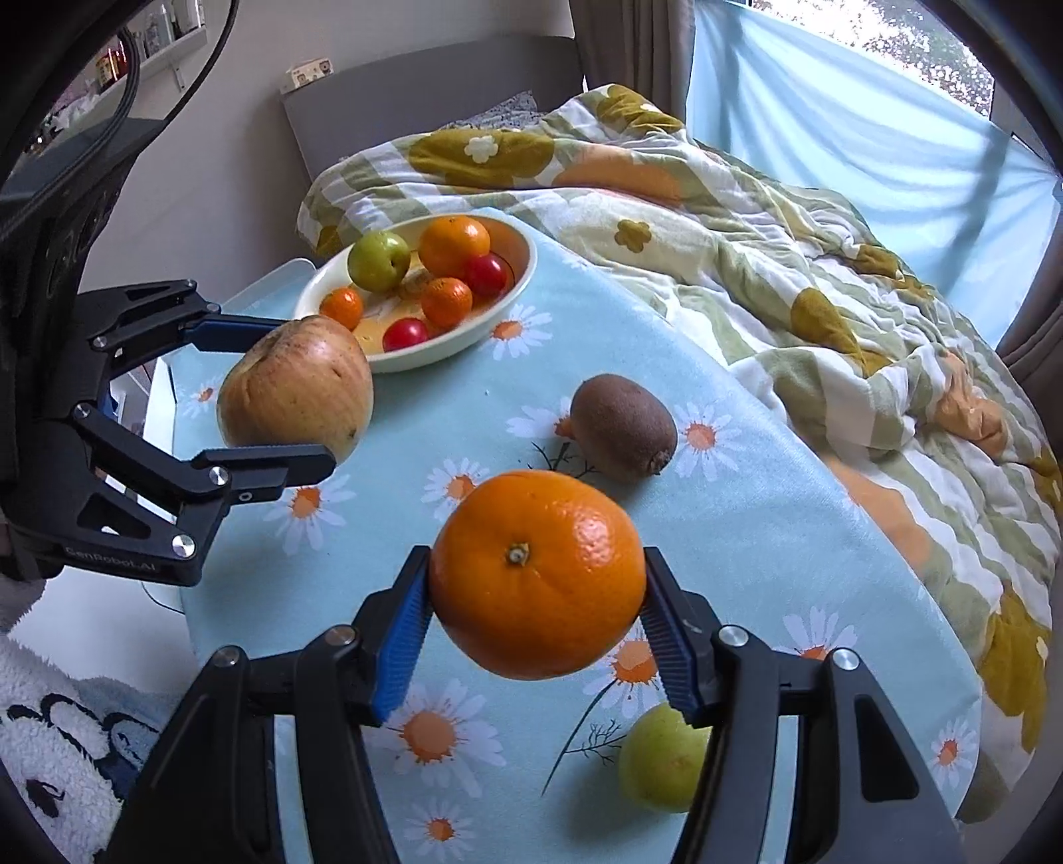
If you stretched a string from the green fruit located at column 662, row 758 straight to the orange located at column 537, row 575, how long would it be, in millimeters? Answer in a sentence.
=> The segment joining the green fruit located at column 662, row 758 and the orange located at column 537, row 575 has a length of 92 mm.
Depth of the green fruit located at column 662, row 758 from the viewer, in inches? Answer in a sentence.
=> From the viewpoint of this photo, the green fruit located at column 662, row 758 is 4.3 in away.
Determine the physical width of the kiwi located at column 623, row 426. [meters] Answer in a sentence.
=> The real-world width of the kiwi located at column 623, row 426 is close to 0.062 m.
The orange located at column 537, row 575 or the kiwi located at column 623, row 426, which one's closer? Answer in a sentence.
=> In the comparison between the kiwi located at column 623, row 426 and the orange located at column 537, row 575, the closer to the camera is the orange.
